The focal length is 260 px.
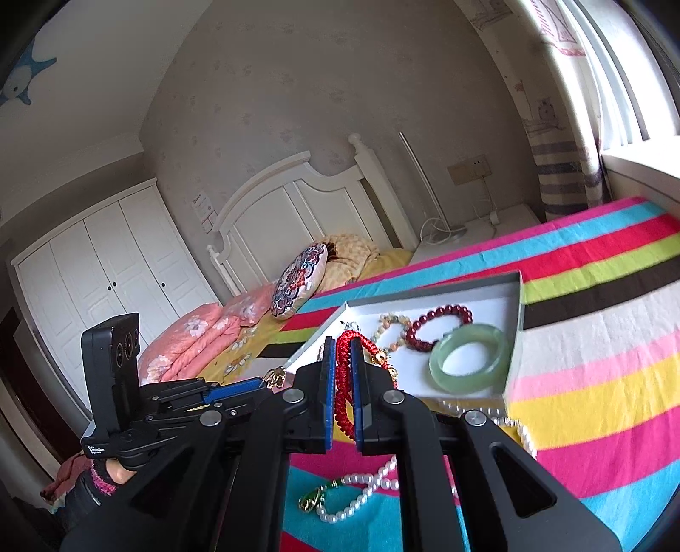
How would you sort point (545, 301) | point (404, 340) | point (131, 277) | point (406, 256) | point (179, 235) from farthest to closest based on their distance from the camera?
point (179, 235), point (131, 277), point (406, 256), point (404, 340), point (545, 301)

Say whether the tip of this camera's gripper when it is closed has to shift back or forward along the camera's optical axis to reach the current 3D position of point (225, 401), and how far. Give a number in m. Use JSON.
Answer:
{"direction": "forward", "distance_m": 0.053}

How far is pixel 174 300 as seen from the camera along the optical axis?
2.013m

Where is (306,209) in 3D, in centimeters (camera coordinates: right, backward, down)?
(-18.5, -133.8, -37.4)

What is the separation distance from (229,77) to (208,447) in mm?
1797

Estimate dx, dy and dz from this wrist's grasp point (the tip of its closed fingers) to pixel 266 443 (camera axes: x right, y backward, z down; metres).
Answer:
(-0.020, 0.074, 0.005)

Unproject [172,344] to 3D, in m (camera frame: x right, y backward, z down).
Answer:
(-0.859, -1.108, 0.320)

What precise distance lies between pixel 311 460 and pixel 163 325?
2.268 m

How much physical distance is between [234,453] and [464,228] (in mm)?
1075

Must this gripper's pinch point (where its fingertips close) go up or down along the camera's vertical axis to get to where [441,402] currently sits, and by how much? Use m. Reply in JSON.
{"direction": "down", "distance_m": 0.058}

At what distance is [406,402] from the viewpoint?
0.238 feet

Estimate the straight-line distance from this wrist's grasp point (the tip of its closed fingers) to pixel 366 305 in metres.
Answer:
0.300

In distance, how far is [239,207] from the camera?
1.548 m

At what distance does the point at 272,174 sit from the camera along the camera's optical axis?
1.300 m

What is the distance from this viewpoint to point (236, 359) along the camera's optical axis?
1027 millimetres

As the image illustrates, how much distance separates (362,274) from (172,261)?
190.3 centimetres

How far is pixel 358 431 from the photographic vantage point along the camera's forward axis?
0.218 feet

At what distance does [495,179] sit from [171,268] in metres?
2.493

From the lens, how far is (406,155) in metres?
1.010

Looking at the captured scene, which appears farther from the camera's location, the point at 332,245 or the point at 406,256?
the point at 332,245

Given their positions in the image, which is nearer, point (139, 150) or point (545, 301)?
point (545, 301)

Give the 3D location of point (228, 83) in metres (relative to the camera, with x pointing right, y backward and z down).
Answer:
(-0.694, -1.153, -1.214)

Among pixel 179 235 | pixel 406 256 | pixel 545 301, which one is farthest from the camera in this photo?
pixel 179 235

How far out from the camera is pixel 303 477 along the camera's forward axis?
197 mm

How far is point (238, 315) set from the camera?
1437 millimetres

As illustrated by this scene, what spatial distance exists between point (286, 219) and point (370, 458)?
1.380m

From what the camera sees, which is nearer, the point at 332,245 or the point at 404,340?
the point at 404,340
